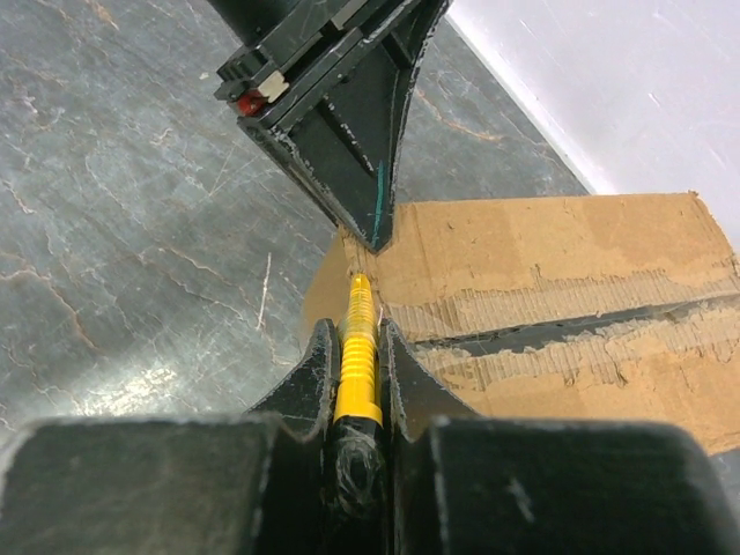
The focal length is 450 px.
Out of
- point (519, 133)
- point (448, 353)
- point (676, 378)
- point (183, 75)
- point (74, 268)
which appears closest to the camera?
point (448, 353)

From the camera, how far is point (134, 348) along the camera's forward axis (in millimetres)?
332

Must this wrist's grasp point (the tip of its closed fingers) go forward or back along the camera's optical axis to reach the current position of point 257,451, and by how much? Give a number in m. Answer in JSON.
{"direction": "back", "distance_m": 0.110}

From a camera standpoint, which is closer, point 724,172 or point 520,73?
point 724,172

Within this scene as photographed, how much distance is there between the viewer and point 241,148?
0.422 meters

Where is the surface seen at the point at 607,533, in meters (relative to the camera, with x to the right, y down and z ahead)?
(0.016, 0.017, 0.030)

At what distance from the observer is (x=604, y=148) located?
1.733 feet

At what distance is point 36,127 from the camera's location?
1.232 ft

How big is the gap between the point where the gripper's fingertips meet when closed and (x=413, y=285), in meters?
0.075

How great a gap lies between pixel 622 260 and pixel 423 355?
139 millimetres

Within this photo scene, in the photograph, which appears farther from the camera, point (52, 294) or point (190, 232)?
point (190, 232)

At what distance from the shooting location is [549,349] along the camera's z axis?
22.0cm

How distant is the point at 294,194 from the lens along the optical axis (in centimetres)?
41.9

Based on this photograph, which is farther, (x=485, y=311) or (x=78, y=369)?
(x=78, y=369)

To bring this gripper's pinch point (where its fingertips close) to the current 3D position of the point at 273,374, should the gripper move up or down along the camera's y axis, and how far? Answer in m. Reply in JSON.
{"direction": "down", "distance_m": 0.057}

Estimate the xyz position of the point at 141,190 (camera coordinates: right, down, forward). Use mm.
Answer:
(-191, -74, 380)

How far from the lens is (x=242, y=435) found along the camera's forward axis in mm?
38

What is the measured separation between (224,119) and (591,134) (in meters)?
0.416

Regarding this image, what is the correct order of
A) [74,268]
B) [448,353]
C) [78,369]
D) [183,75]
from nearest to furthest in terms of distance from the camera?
[448,353]
[78,369]
[74,268]
[183,75]

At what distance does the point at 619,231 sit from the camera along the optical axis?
0.264 metres

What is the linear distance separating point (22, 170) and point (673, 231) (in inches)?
18.74

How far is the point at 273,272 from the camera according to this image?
38.5 cm

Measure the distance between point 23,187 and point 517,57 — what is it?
54.5 cm

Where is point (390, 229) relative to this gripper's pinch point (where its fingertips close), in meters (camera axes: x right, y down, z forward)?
(0.013, -0.041, 0.067)

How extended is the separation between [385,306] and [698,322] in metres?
0.180

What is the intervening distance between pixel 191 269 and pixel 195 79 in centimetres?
20.3

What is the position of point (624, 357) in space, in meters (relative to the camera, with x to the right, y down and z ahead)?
(0.130, 0.040, 0.227)
